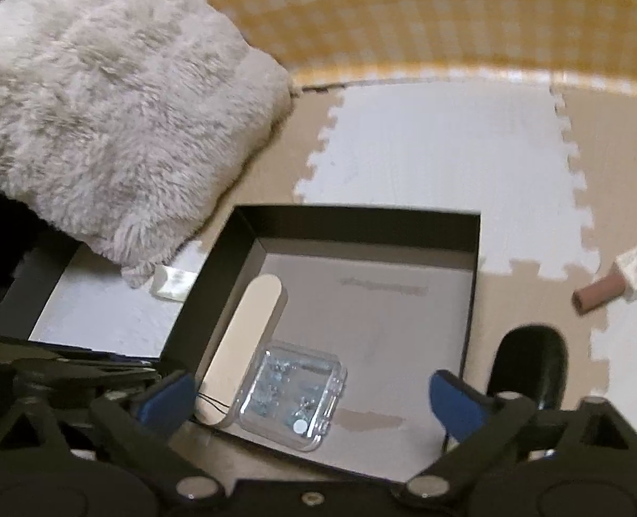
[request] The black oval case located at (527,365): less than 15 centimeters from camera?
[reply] no
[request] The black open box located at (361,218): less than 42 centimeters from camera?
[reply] yes
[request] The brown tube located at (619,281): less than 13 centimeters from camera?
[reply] no
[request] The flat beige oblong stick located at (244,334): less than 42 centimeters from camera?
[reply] yes
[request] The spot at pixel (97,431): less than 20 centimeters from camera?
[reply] yes
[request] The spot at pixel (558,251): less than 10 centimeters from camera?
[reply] no
